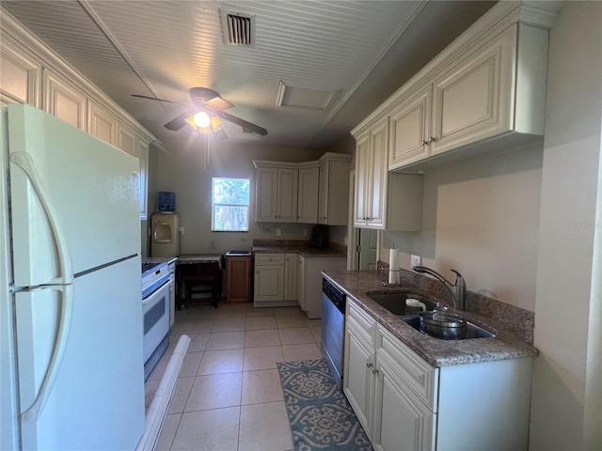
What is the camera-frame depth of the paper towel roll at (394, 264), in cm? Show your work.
Edge pixels: (394, 248), (393, 284)
Physical size parallel to the image plane ≈ 32.2 cm
Size in the image = √((394 - 393)² + (284 - 248)²) = 36 px
Focal length ≈ 250 px
Distance from the camera = focal length · physical size / size in the image = 250 · 32.2 / 36 = 223.6 cm
